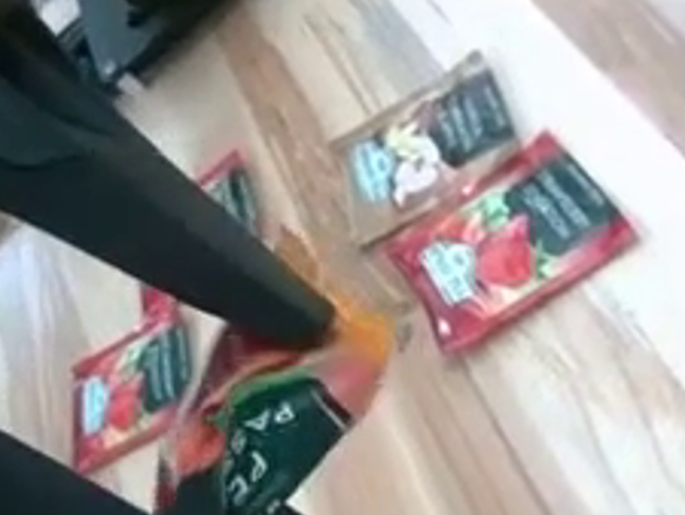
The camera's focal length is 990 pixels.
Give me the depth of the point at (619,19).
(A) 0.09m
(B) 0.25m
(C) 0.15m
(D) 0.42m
D
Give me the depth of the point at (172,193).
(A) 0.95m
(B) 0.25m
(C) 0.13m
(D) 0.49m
C
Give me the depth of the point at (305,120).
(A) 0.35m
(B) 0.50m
B
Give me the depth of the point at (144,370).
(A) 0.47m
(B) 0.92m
A
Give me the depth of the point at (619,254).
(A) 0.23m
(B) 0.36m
B
